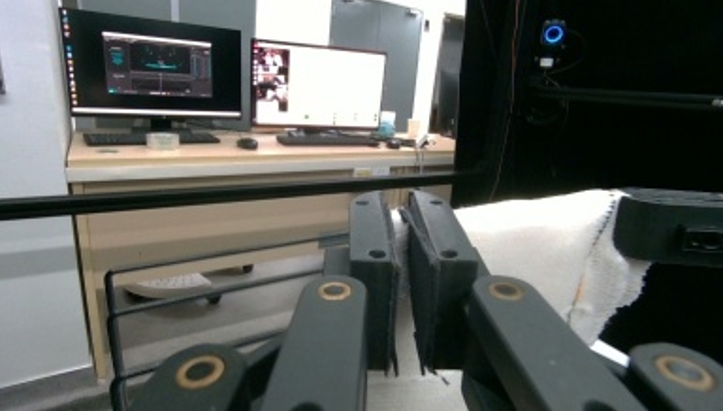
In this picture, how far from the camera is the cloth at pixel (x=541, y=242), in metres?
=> Approximately 0.163 metres.
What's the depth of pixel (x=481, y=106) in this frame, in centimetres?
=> The depth is 147.9 centimetres.
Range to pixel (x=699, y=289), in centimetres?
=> Approximately 117.8 centimetres.
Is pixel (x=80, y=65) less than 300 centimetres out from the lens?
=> yep
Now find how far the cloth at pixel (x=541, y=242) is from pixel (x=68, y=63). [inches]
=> They're about 65.9 inches apart.
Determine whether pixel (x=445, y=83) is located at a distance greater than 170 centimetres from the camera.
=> yep
